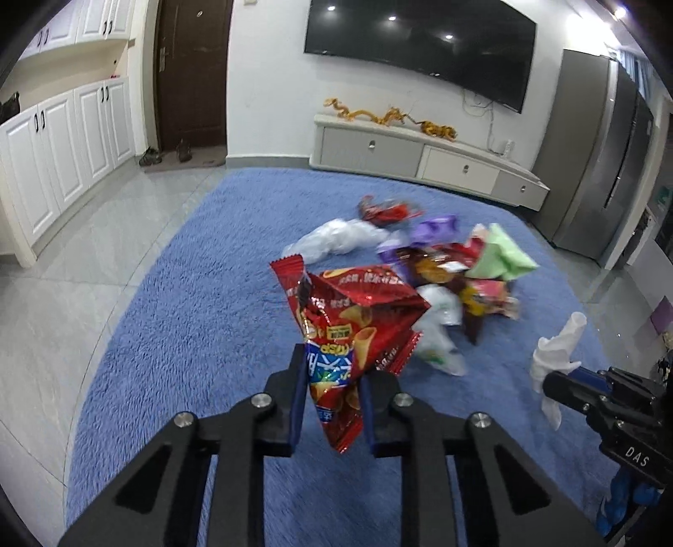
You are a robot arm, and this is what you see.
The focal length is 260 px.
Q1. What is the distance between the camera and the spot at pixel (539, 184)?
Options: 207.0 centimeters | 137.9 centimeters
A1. 137.9 centimeters

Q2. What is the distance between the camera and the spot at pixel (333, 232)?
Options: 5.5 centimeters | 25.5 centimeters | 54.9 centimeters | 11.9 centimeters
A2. 25.5 centimeters

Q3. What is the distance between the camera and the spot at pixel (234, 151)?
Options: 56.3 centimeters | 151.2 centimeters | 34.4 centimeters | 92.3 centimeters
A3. 151.2 centimeters

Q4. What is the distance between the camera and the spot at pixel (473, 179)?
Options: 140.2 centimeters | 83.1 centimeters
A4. 140.2 centimeters

